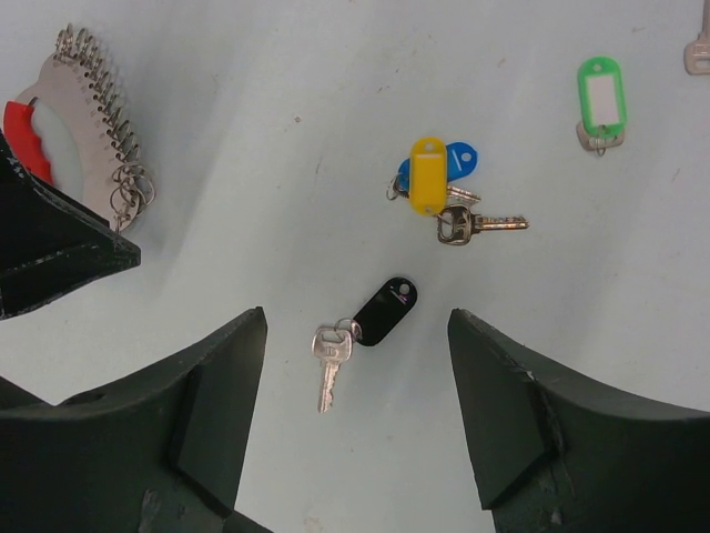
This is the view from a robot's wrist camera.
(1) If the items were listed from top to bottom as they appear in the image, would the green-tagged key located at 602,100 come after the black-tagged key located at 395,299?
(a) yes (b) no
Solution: b
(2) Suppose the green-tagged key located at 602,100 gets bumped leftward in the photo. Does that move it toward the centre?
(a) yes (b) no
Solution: a
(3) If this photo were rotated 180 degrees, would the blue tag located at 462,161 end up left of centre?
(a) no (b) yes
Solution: b
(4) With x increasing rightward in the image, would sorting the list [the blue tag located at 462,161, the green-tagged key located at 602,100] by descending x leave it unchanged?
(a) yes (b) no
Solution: b
